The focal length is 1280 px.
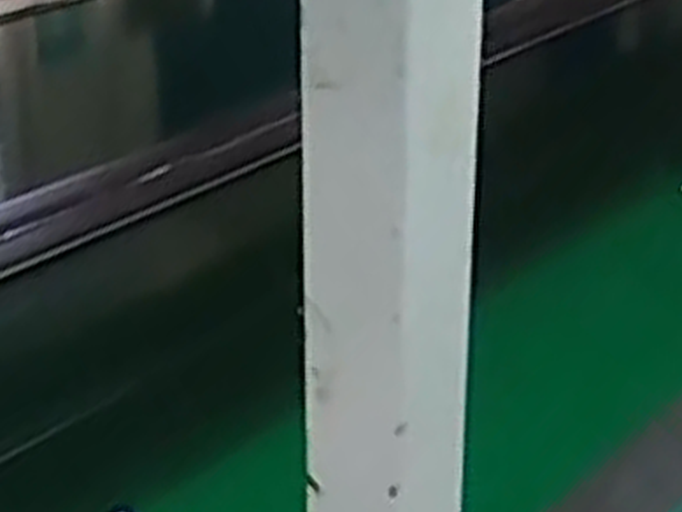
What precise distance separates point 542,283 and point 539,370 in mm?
72

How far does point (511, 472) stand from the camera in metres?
1.08

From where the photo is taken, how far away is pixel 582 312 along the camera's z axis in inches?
42.37

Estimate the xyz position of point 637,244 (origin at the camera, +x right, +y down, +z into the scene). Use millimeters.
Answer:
(240, -10, 1064)

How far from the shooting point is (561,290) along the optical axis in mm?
1081

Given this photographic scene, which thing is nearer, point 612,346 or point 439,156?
point 439,156

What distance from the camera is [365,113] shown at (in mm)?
387

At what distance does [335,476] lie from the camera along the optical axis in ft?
1.49

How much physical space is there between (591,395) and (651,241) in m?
0.13

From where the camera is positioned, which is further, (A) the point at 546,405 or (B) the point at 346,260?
(A) the point at 546,405

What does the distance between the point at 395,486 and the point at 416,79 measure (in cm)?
14.0

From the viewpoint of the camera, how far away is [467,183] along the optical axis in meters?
0.41

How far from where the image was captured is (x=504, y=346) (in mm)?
1084

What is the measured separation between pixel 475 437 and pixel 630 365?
0.14 metres

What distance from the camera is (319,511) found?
464 mm

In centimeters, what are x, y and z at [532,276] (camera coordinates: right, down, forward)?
(15.9, 1.6, 108.9)

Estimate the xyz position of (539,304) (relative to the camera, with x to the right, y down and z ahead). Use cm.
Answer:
(16.4, 3.9, 108.4)

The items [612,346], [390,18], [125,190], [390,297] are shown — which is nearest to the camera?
[390,18]

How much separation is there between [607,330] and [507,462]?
0.14 m

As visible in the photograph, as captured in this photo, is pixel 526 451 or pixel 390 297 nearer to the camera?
pixel 390 297

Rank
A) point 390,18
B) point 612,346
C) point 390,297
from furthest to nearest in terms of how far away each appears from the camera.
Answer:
point 612,346 > point 390,297 > point 390,18

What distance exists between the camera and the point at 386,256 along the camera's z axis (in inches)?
15.80

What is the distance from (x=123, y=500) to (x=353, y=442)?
0.24m
